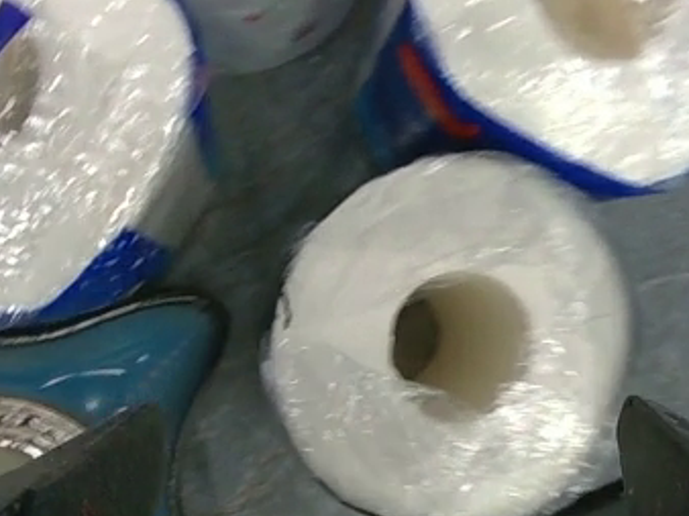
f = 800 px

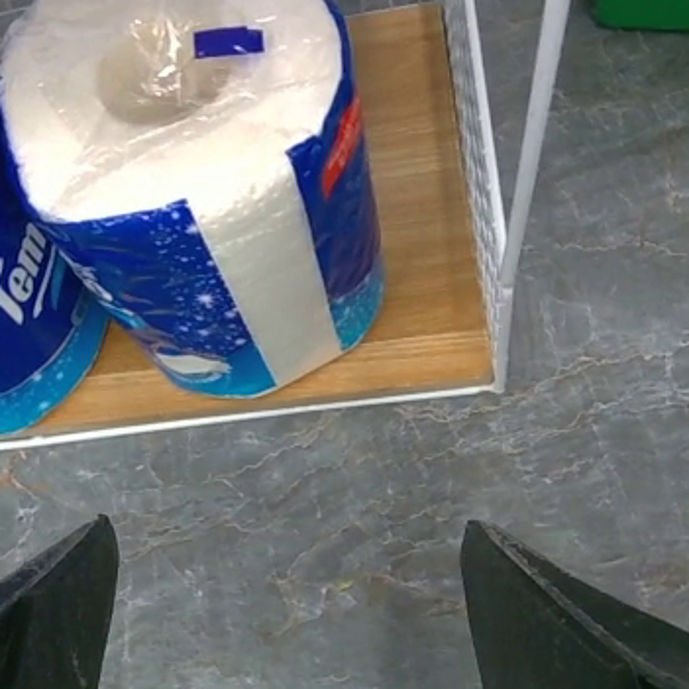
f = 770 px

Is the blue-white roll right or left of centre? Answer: left
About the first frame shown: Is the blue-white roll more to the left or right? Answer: right
